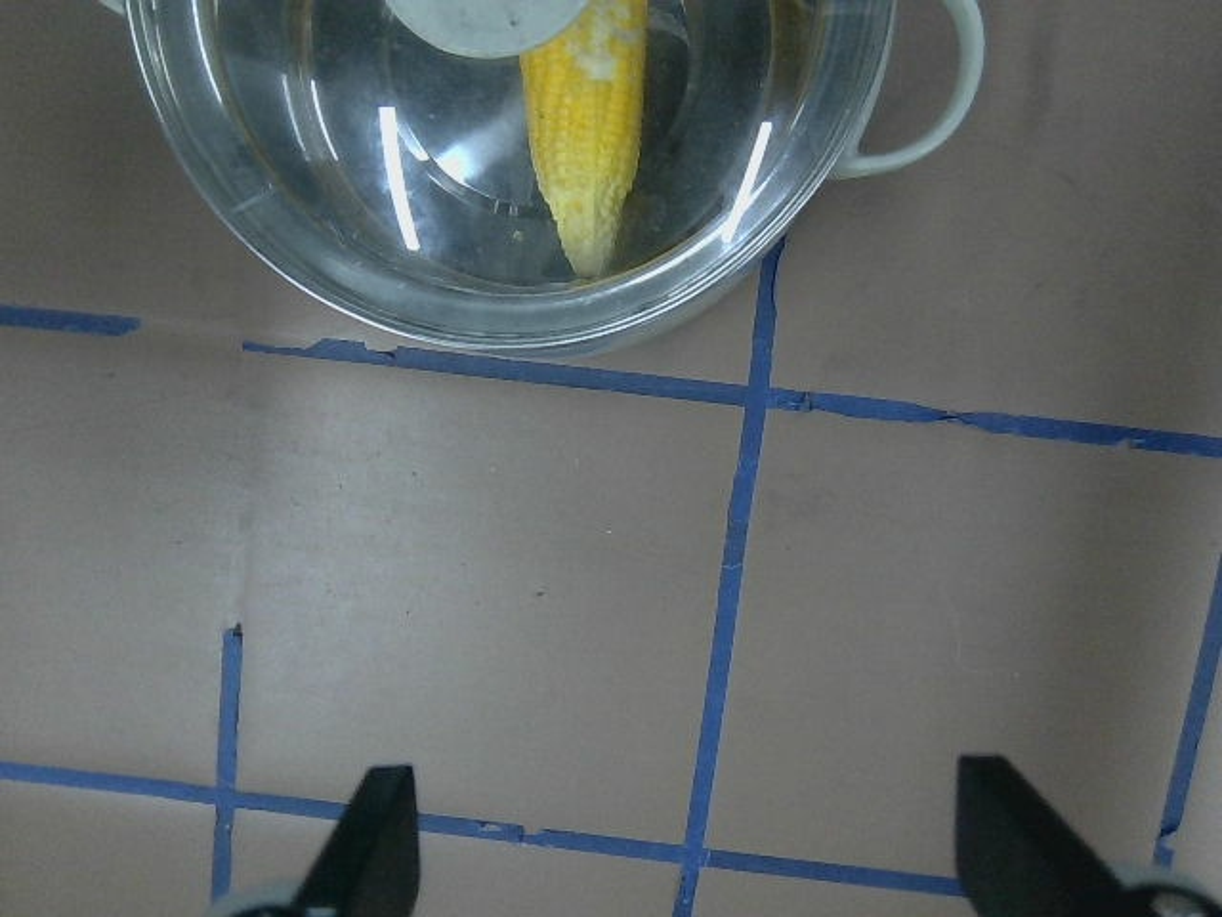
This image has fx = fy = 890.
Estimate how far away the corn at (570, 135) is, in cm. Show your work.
Real size ≈ 4.1 cm
Edge pixels: (530, 134), (638, 139)
Apparent size = √((638 − 530)² + (139 − 134)²) = 108 px
Distance from the camera = focal length × real size / apparent size = 890 × 4.1 / 108 = 33.8 cm
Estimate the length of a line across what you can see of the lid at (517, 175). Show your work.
Real size ≈ 20.2 cm
Edge pixels: (193, 175), (823, 175)
Apparent size = 823 − 193 = 630 px
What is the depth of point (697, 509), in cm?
42.8
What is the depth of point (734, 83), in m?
0.360
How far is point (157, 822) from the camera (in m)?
0.461
